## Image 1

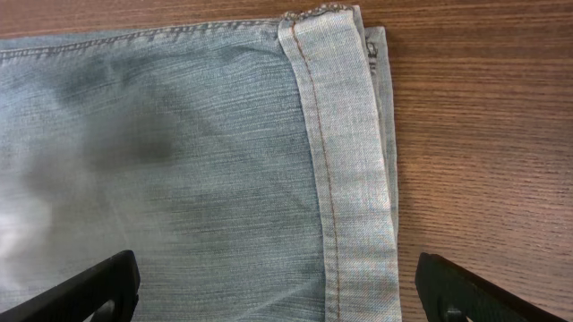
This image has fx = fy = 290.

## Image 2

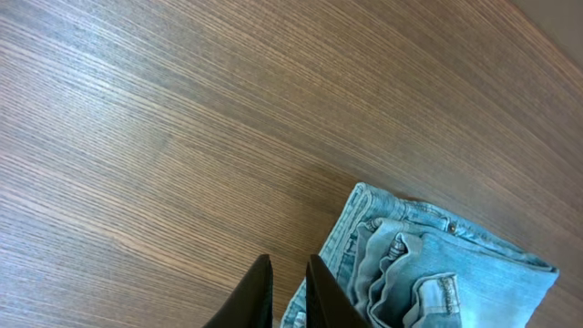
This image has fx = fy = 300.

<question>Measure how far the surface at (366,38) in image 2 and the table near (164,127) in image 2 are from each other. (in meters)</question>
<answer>0.193</answer>
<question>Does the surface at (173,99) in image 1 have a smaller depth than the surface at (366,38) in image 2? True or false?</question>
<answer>True.</answer>
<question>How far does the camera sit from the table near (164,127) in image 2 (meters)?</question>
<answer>0.234</answer>
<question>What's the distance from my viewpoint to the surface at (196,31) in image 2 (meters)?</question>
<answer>0.233</answer>
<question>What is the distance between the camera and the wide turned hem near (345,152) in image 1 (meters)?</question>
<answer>0.149</answer>
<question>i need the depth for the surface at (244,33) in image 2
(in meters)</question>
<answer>0.242</answer>
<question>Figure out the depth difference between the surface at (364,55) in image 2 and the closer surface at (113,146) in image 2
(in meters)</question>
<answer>0.043</answer>
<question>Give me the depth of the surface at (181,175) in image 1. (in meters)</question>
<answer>0.172</answer>
